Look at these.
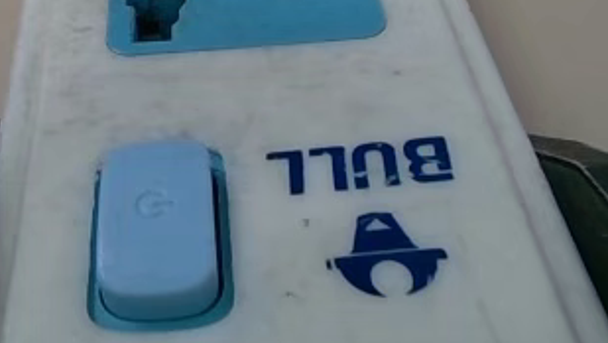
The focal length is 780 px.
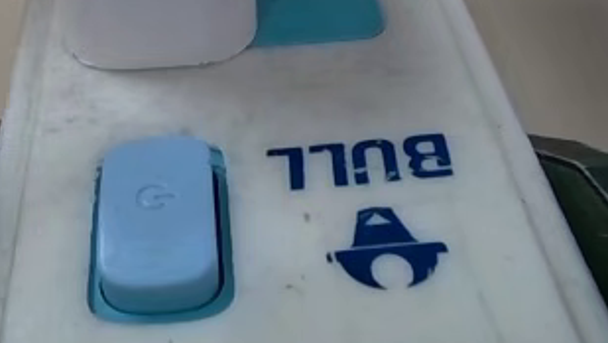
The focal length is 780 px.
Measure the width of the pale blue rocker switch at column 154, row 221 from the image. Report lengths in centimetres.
1.0

